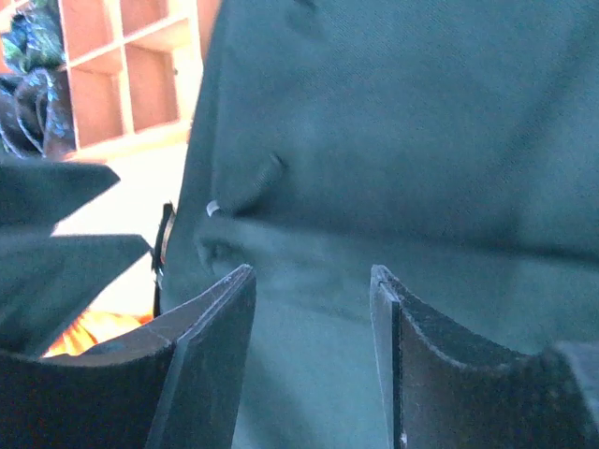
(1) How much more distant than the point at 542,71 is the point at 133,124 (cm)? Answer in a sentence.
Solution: Compared with the point at 542,71, the point at 133,124 is farther from the lens by 20.4 cm.
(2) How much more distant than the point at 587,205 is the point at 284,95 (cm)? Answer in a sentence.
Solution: Compared with the point at 587,205, the point at 284,95 is farther from the lens by 8.3 cm.
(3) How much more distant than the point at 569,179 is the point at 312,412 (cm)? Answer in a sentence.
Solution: Compared with the point at 569,179, the point at 312,412 is farther from the lens by 7.4 cm.
